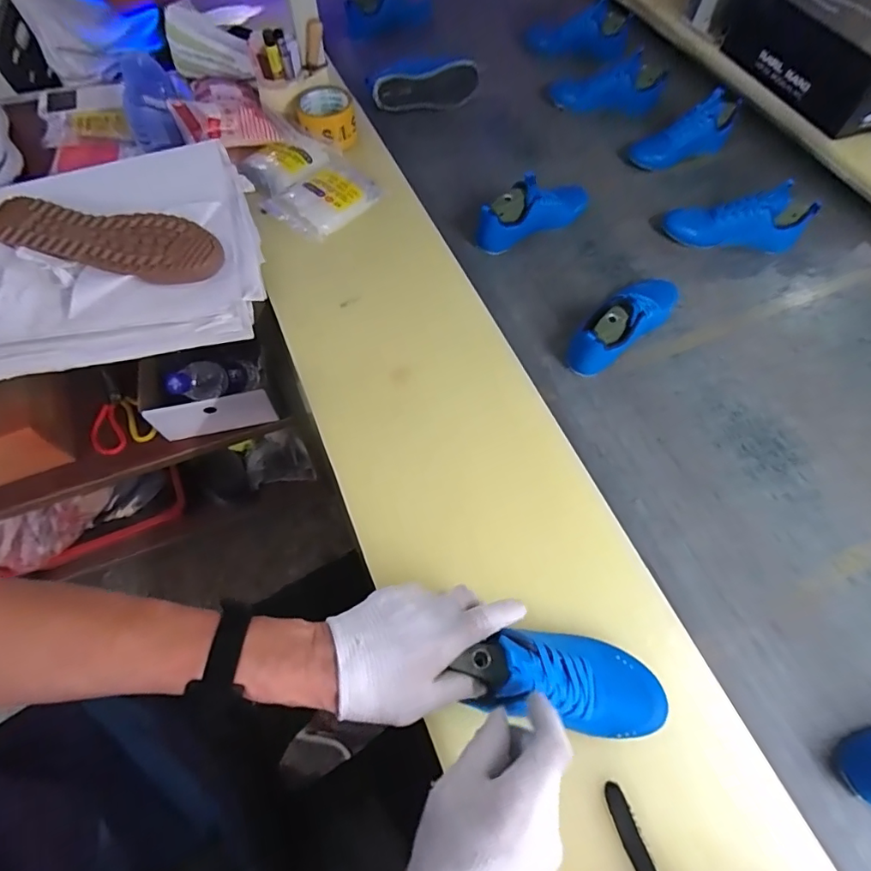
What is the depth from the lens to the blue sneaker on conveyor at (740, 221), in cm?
82.6
